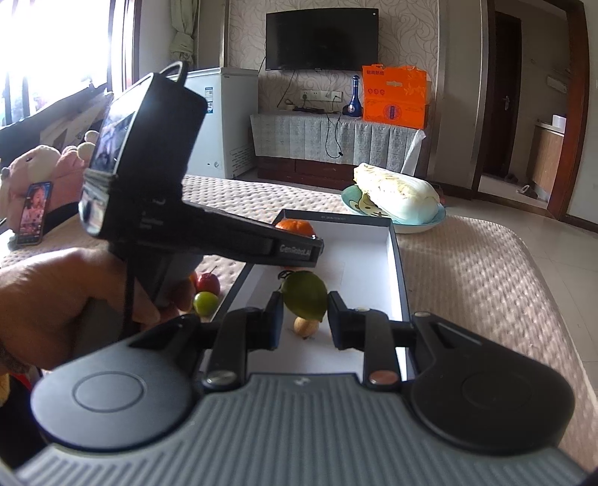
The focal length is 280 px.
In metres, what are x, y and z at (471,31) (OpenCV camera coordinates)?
(1.274, -1.491, 1.397)

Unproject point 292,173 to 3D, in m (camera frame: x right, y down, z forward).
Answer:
(-0.081, -0.414, 2.039)

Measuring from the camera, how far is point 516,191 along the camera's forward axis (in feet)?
7.45

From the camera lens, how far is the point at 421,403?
0.04 m

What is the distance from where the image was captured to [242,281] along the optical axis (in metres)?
0.30

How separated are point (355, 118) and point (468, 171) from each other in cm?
99.9

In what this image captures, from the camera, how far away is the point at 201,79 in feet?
5.51

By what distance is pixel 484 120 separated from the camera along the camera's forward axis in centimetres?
166.6

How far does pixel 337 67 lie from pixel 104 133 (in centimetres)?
214.7

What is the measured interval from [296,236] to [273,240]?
0.060ft

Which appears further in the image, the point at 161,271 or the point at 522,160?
the point at 522,160

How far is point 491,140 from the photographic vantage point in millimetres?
2640

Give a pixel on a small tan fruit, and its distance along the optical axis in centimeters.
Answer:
[305, 327], 25.5 centimeters

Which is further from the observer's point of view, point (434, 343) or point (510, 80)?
point (510, 80)

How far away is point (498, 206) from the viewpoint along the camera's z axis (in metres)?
1.98

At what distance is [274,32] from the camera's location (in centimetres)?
187.5

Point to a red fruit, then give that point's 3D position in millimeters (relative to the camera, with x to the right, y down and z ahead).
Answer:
(209, 283), at (-109, 63, 306)

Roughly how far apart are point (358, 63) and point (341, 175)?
2.943 ft

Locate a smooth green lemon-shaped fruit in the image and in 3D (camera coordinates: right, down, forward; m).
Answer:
(305, 295), at (0.001, 0.034, 0.141)

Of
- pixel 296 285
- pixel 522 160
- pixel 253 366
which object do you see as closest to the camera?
pixel 296 285
